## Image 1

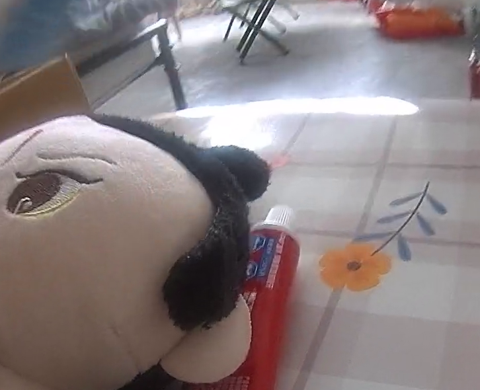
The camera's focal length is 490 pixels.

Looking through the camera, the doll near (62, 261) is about 13.3 centimetres away.
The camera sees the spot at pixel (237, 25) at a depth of 293.5 centimetres.
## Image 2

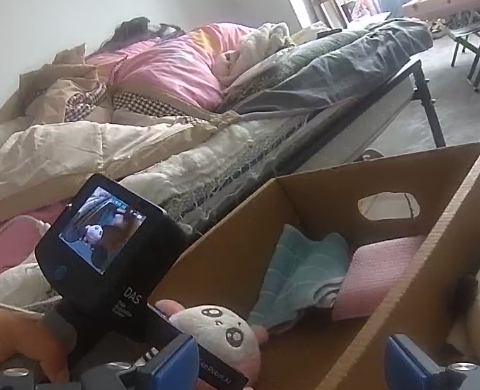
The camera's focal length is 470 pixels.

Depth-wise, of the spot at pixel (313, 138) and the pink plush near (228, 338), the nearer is the pink plush near (228, 338).
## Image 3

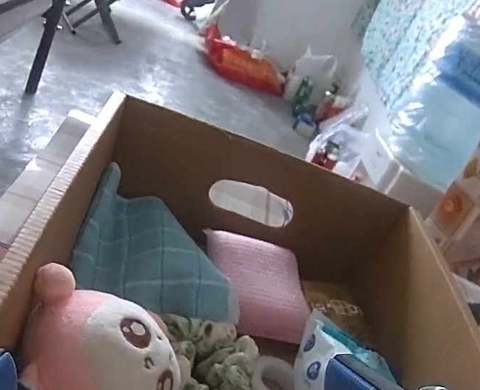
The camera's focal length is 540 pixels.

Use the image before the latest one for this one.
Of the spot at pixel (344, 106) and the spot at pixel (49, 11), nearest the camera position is the spot at pixel (344, 106).
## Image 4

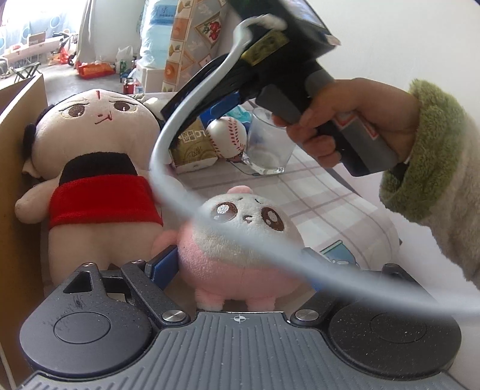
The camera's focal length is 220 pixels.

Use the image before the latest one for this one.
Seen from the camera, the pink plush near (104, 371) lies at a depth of 23.1 centimetres.
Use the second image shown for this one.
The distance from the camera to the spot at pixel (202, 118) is 103.4 centimetres.
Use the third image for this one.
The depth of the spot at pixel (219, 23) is 261.0 centimetres.
